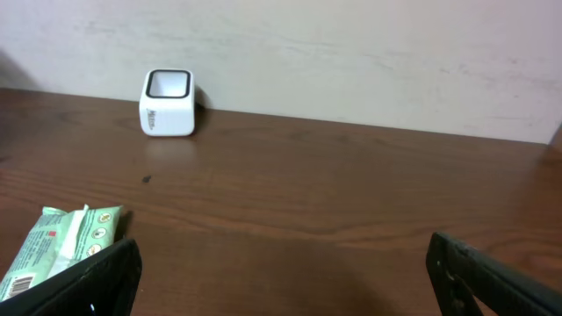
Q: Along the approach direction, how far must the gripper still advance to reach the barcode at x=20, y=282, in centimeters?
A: 9.2
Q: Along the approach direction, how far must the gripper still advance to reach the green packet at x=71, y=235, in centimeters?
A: 13.7
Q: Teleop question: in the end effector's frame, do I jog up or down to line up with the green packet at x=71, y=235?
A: down
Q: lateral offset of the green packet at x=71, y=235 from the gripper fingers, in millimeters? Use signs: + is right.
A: -195
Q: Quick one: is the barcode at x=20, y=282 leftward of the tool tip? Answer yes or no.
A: Yes.
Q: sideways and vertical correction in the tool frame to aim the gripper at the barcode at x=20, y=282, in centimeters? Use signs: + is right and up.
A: [-20.9, -11.6]
